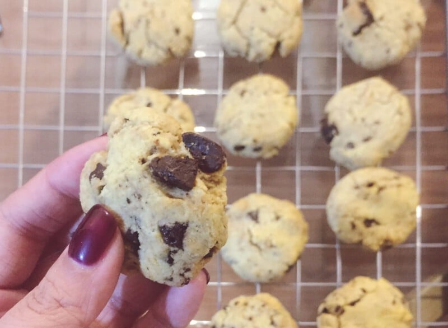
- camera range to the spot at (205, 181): 16.9 centimeters
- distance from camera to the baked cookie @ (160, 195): 16.5 centimeters
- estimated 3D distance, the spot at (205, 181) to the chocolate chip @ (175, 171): 1.0 centimeters
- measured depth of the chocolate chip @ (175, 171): 16.2 centimeters
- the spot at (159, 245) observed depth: 17.0 centimeters
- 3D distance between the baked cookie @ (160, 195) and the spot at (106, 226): 1.6 centimeters
